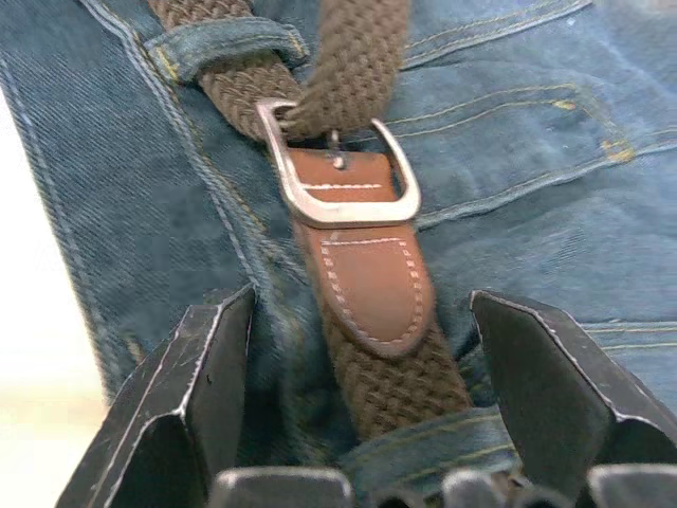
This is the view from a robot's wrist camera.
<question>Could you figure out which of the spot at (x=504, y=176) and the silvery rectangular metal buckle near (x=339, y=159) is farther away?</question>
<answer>The spot at (x=504, y=176).</answer>
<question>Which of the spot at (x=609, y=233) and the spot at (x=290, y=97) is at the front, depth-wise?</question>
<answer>The spot at (x=290, y=97).</answer>
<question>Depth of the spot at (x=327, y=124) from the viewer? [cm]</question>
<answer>11.3 cm.</answer>
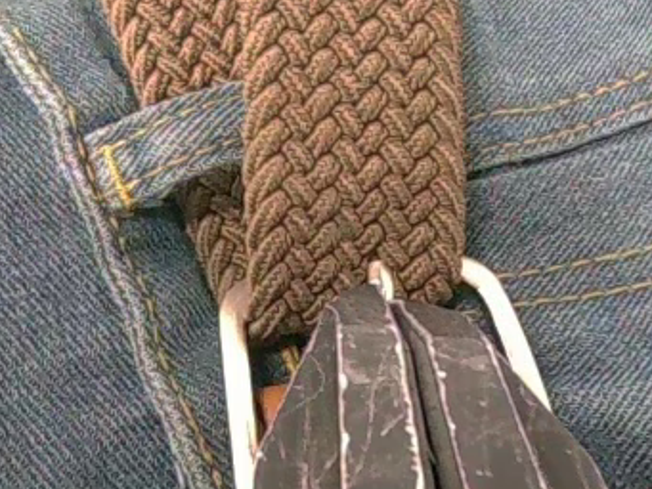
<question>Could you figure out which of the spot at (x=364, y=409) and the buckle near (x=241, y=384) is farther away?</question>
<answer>The buckle near (x=241, y=384).</answer>
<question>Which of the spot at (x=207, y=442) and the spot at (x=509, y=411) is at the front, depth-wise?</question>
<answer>The spot at (x=509, y=411).</answer>
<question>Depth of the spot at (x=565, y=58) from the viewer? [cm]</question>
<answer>12.6 cm.</answer>
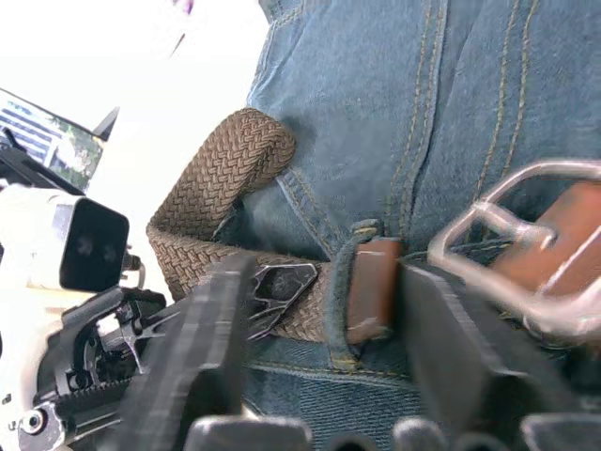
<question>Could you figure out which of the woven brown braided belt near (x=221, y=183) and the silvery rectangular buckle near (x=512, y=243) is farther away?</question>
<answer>The woven brown braided belt.</answer>
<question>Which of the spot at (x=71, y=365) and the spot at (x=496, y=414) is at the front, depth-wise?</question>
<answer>The spot at (x=496, y=414).</answer>
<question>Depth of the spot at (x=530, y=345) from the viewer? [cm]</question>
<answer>6.4 cm.</answer>
